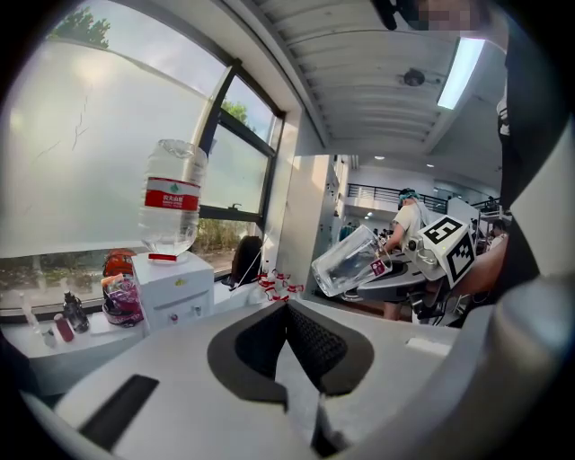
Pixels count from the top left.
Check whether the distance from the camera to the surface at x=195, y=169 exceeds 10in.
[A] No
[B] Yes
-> B
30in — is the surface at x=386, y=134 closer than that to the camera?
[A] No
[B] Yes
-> A
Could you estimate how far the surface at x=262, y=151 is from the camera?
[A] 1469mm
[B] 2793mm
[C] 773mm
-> A
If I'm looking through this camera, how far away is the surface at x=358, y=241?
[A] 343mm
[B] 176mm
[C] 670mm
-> B
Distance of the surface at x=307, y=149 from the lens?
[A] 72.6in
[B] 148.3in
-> A
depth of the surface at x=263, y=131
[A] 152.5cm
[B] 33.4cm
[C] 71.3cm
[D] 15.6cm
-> A
